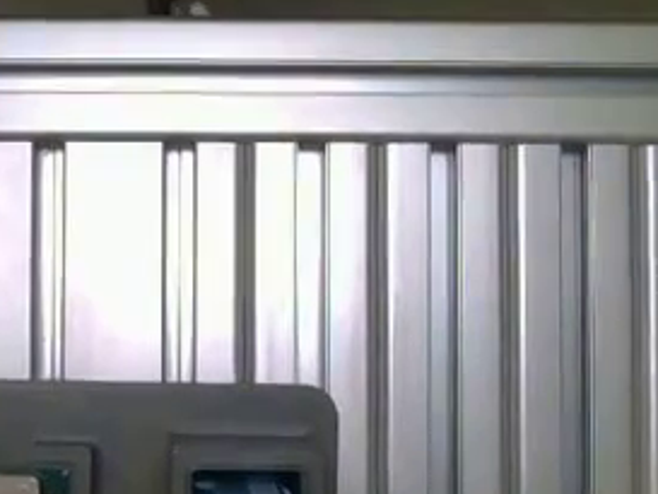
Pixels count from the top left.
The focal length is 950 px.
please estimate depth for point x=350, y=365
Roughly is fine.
Approx. 0.29 m
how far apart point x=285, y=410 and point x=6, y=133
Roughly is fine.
Approx. 0.12 m
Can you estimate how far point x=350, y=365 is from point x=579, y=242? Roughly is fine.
Approx. 0.08 m
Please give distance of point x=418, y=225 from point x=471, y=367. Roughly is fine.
Approx. 0.05 m
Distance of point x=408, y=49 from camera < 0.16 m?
No
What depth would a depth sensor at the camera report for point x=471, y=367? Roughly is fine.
Approx. 0.29 m
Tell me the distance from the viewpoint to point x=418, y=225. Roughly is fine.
Approx. 0.29 m
